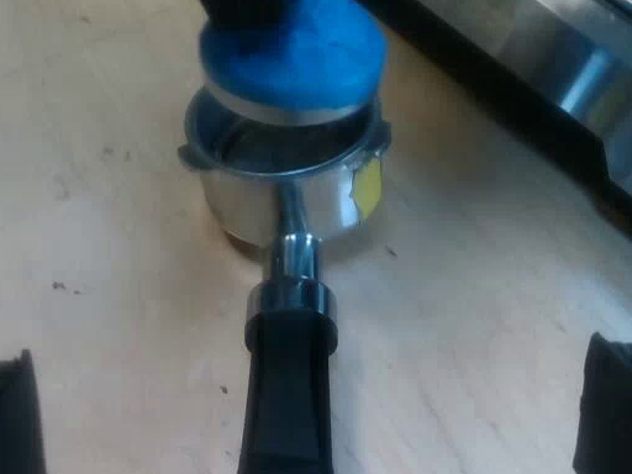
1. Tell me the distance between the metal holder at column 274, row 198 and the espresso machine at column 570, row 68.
About 11.7 cm.
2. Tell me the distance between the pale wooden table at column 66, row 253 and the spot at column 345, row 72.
About 10.7 cm.
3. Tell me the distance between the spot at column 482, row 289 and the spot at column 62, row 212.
About 14.0 cm.
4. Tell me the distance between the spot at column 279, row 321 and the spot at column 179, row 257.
About 5.6 cm.
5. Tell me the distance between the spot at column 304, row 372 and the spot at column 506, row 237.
About 10.7 cm.
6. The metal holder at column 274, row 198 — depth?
About 21.9 cm.
